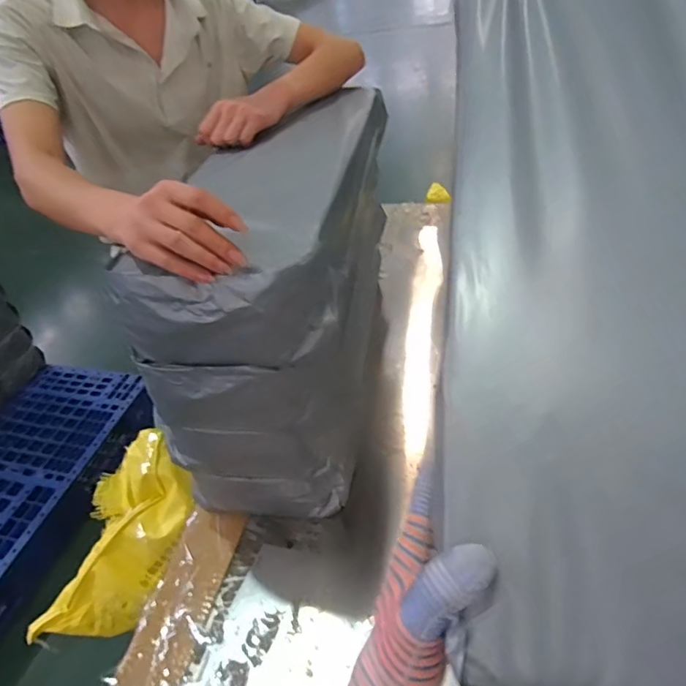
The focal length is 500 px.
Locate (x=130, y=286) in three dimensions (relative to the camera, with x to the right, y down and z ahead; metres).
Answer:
(-0.204, -0.054, 0.483)

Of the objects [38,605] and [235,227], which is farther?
[38,605]

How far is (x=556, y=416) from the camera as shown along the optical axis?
268 mm

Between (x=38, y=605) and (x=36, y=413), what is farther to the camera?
(x=36, y=413)

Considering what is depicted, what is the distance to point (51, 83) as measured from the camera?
77.8 cm

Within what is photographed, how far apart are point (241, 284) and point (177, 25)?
0.666 m

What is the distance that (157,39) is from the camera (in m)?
0.844

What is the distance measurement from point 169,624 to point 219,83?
89.1 centimetres

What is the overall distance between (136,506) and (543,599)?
918 millimetres

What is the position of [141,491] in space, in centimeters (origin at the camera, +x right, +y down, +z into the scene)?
(-39.4, 29.1, 98.5)

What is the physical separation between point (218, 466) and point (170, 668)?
0.241 metres

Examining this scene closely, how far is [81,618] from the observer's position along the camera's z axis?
929mm

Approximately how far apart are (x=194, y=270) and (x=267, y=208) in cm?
33.8

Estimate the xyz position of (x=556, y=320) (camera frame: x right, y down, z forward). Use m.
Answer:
(0.120, -0.013, 0.283)

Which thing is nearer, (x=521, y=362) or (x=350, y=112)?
(x=521, y=362)

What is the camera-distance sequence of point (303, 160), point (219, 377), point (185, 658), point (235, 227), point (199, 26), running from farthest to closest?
point (199, 26) → point (303, 160) → point (185, 658) → point (219, 377) → point (235, 227)

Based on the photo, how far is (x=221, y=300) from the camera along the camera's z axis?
469mm

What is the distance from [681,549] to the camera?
0.228 metres

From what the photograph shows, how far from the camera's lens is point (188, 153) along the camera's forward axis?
0.928 metres

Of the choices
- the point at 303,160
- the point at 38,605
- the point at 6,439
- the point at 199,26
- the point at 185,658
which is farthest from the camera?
the point at 6,439

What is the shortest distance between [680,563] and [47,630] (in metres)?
1.066

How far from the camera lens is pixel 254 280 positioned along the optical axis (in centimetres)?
45.5

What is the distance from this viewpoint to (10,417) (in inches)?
76.34
